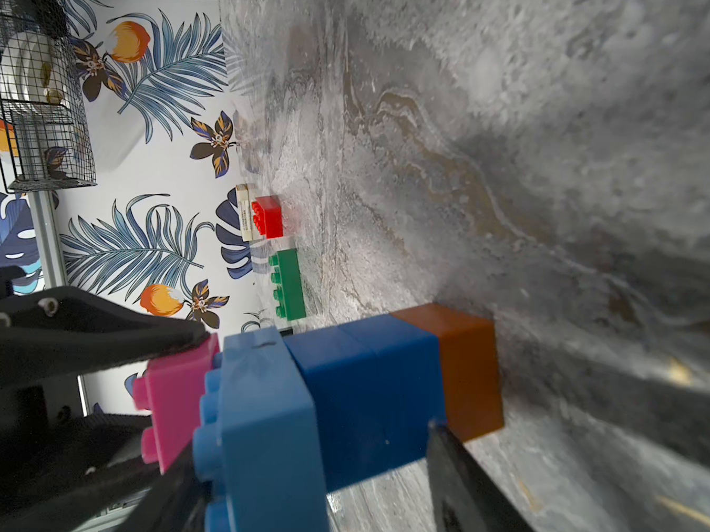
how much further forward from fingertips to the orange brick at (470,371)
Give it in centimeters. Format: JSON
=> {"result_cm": 1.4}
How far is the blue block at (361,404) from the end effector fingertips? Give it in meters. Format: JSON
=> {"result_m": 0.016}
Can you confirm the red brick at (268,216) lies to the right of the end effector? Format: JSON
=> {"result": false}
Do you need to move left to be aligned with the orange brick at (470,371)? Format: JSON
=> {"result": false}
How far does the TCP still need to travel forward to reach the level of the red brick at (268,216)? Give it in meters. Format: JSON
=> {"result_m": 0.294}
